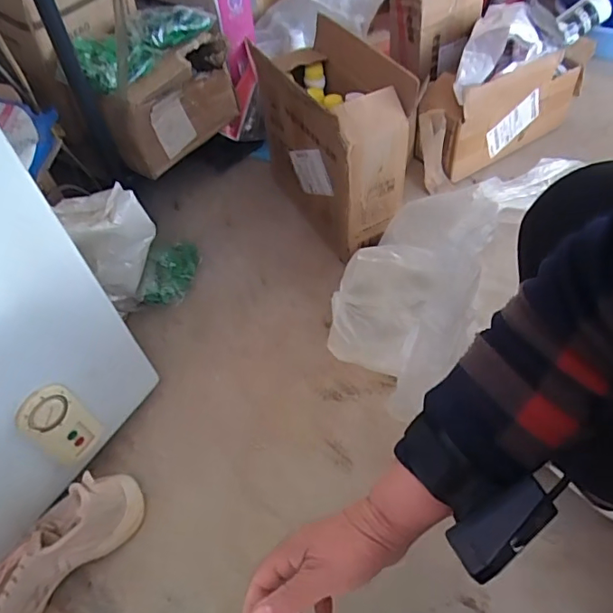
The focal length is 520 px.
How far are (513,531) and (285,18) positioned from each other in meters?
1.08

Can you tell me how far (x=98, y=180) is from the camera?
89.5 cm

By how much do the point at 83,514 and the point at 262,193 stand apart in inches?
24.68

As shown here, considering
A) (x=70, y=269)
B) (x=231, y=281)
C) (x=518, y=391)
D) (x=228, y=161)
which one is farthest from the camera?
(x=228, y=161)

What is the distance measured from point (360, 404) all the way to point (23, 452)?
40.2cm

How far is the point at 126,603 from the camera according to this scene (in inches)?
23.78

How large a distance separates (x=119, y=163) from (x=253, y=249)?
26.5 cm

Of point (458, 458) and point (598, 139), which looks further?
point (598, 139)

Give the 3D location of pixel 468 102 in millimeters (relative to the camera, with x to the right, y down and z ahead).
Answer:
(266, -334, 820)

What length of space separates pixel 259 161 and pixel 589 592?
0.85 meters

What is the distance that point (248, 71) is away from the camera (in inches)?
40.33

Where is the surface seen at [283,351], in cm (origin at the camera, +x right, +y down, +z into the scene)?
(-3.4, 6.6, 78.1)

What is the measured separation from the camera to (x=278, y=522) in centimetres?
62.5

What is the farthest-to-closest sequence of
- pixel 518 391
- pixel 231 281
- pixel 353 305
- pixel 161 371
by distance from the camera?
pixel 231 281, pixel 161 371, pixel 353 305, pixel 518 391

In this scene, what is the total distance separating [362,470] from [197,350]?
299 mm

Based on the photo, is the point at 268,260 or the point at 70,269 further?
the point at 268,260

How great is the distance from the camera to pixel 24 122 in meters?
0.71

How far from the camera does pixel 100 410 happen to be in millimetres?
638

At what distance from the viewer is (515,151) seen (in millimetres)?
981

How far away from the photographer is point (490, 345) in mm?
347

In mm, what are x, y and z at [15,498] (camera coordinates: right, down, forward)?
(-325, 213, 603)

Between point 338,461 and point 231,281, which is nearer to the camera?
point 338,461

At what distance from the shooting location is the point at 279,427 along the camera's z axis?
0.71 m
